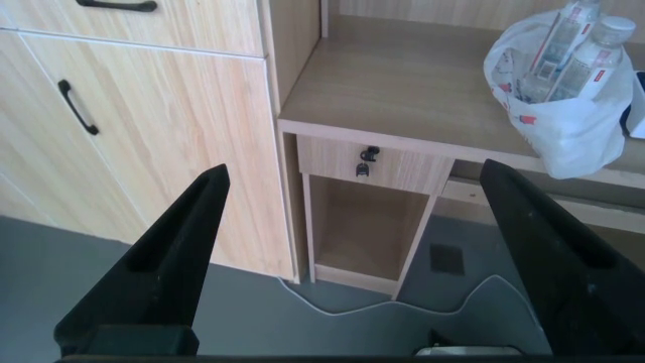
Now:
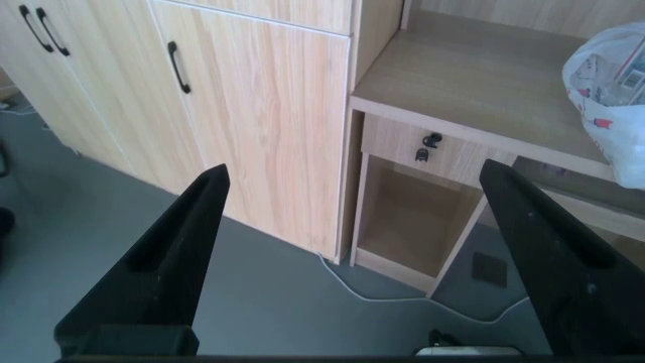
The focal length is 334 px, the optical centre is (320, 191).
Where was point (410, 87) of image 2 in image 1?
[339, 100]
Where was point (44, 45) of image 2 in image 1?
out of view
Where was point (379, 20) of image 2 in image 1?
[295, 34]
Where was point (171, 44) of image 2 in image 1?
[63, 83]
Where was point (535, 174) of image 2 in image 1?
[474, 173]
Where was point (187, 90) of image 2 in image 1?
[95, 131]
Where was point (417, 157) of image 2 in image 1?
[358, 172]
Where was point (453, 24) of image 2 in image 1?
[373, 27]
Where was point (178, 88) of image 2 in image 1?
[83, 130]
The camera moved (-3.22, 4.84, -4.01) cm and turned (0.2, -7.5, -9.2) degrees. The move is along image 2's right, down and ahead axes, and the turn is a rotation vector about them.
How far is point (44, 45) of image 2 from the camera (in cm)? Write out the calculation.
Match in image 1: out of view, so can't triangulate
Estimated depth: about 89.5 cm
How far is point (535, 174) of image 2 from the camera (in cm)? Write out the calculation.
Match in image 1: (474, 173)
Lens distortion: small
Corrected for the turn = (474, 173) rotated by (-0.2, 7.5, 9.2) degrees = (531, 203)
Parallax in y = 203 - 174 = 29 px
Pixels from centre = 203 - 191 = 12 px
Depth = (focal length * move down - pixels from centre * move ahead) / parallax = (334 * 4.84 - 12 * (-4.01)) / 29 = (1616.56 - (-48.12)) / 29 = 1664.68 / 29 = 57.4 cm
